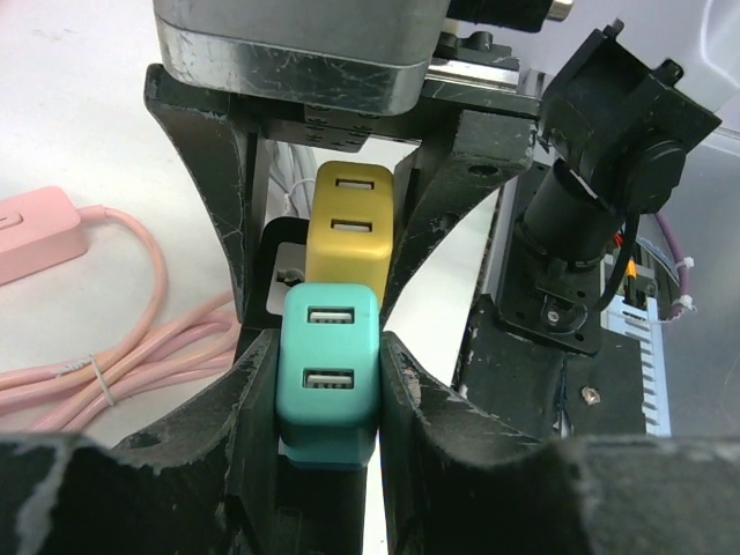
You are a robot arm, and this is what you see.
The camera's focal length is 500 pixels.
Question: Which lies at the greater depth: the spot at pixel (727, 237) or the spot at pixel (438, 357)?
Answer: the spot at pixel (727, 237)

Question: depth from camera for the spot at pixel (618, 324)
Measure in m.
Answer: about 0.360 m

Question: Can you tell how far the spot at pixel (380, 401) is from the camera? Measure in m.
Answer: about 0.121 m

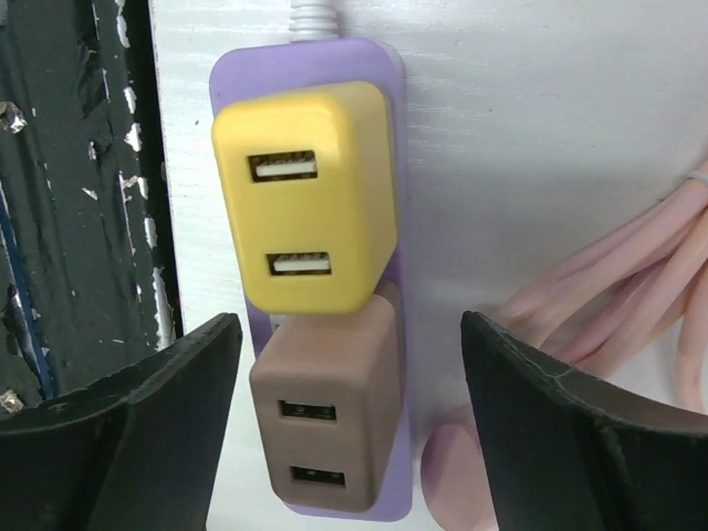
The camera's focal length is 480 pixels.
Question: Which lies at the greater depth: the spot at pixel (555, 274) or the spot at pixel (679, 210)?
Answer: the spot at pixel (555, 274)

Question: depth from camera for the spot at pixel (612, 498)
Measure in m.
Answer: about 0.063 m

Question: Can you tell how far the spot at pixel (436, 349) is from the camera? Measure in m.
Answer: about 0.175 m

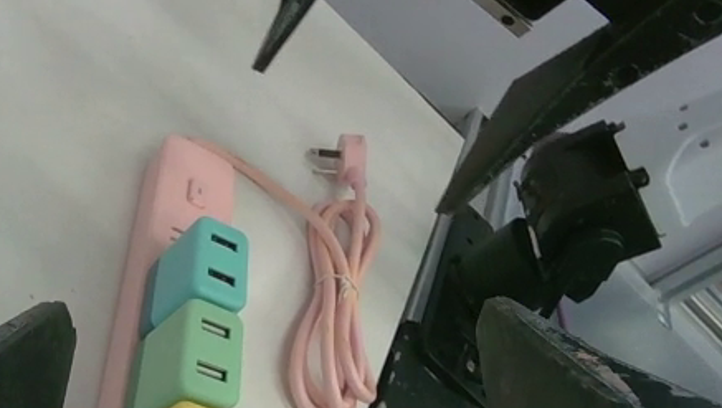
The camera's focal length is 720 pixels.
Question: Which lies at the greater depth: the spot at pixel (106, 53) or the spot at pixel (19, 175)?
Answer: the spot at pixel (106, 53)

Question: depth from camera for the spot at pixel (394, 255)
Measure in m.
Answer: about 0.510 m

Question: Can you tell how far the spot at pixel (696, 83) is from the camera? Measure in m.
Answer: about 0.738 m

